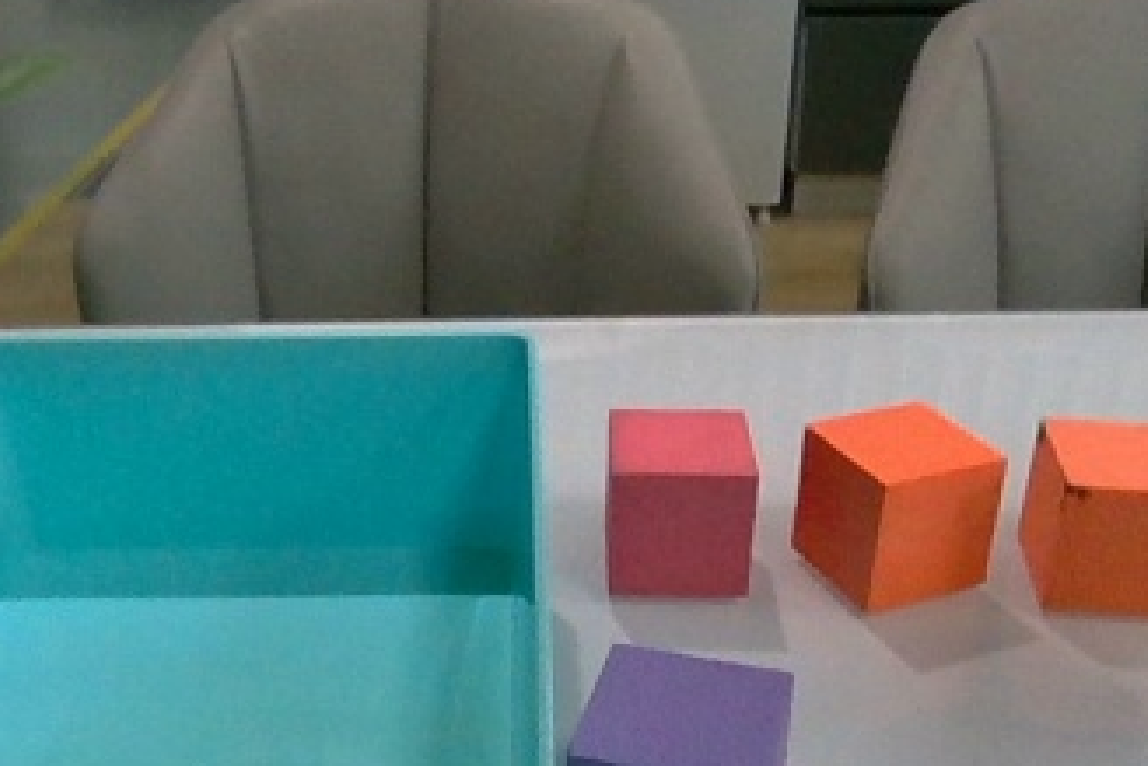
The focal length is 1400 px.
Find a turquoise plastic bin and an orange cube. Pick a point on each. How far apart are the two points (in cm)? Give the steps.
Turquoise plastic bin: pixel (190, 603), depth ≈ 57.8 cm
Orange cube: pixel (897, 505), depth ≈ 54.3 cm
Difference across the image ≈ 28.5 cm
Depth difference = 57.8 - 54.3 = 3.5 cm
Total distance = √(difference across the image² + depth difference²) = √(28.5² + 3.5²) = 28.7 cm
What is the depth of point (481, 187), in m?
1.03
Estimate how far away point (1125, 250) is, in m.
1.02
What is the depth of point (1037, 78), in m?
0.98
